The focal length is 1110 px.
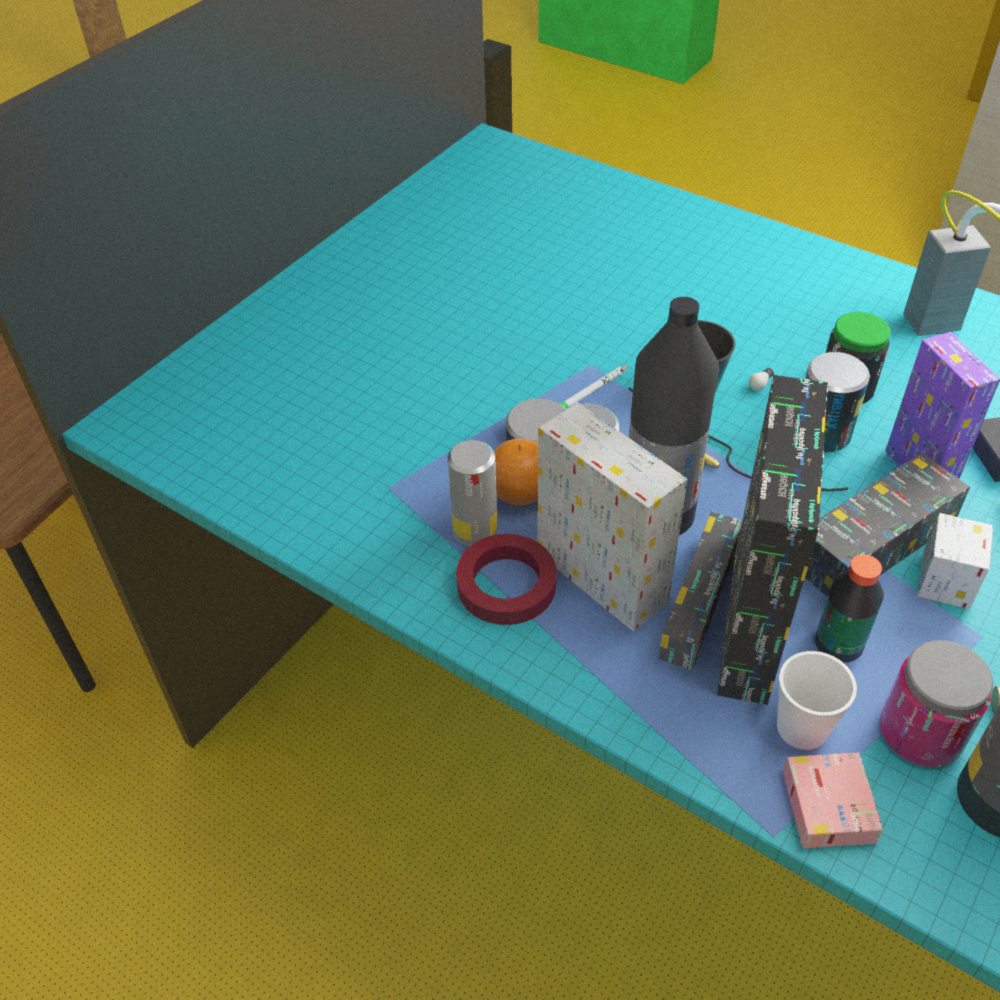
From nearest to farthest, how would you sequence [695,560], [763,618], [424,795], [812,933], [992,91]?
[763,618]
[695,560]
[812,933]
[424,795]
[992,91]

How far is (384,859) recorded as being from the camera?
188.8 cm

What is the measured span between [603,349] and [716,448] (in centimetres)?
23.9

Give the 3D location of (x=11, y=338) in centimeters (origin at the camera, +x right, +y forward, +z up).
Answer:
(-58.7, 132.9, 19.4)

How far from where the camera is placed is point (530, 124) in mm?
3545

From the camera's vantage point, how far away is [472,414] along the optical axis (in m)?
1.47

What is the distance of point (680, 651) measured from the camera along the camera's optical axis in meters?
1.17

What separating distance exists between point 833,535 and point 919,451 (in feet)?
0.66

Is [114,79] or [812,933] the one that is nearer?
[114,79]

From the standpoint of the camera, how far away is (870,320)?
141.5 cm

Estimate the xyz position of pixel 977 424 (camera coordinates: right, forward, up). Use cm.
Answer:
(54.8, 127.1, 8.7)

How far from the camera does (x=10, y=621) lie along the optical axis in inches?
88.45

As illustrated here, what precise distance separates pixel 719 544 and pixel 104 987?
48.93 inches

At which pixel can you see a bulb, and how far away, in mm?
(760, 379), 1470 mm

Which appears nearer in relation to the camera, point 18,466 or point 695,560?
point 695,560

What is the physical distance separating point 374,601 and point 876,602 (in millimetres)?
543

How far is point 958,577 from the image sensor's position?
1.21 metres

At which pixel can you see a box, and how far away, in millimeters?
(608, 514), 1134 millimeters

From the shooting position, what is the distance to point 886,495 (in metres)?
1.26
